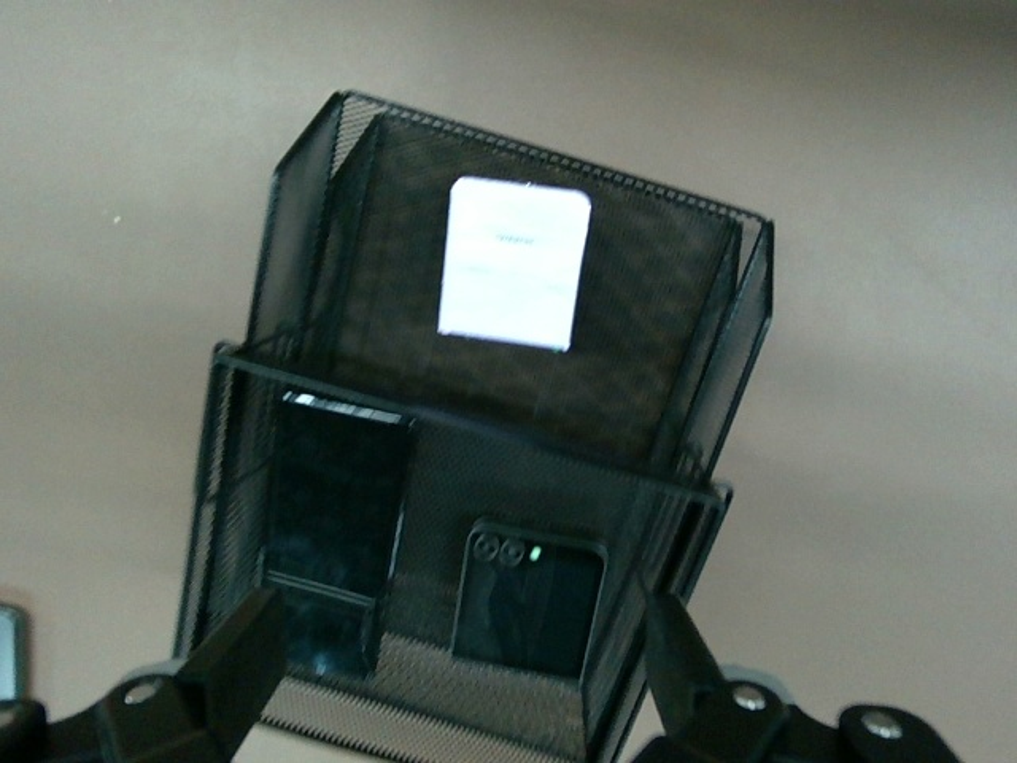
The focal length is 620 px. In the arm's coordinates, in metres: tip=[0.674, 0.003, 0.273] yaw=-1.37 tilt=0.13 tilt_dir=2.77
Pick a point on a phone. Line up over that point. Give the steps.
Phone: at (531, 584)
Going straight down, the gripper lands at: (519, 383)
Error right in the image ≈ 0.008 m
Error up in the image ≈ -0.143 m
Image right, in the arm's axes = (cos(yaw), sin(yaw)) = (cos(-1.37), sin(-1.37)) = (0.199, -0.980)
Image up, in the arm's axes = (-sin(yaw), cos(yaw)) = (0.980, 0.199)
Move = error right * image right + error up * image up = 0.008 * (0.199, -0.980) + (-0.143) * (0.980, 0.199) = (-0.139, -0.036) m
New position = tip + move = (0.674, 0.003) + (-0.139, -0.036) = (0.535, -0.033) m
Length of the move = sqrt((-0.139)^2 + (-0.036)^2) = 0.144 m
Lined up before the move (within 0.02 m)? 0.144 >= 0.02, so no
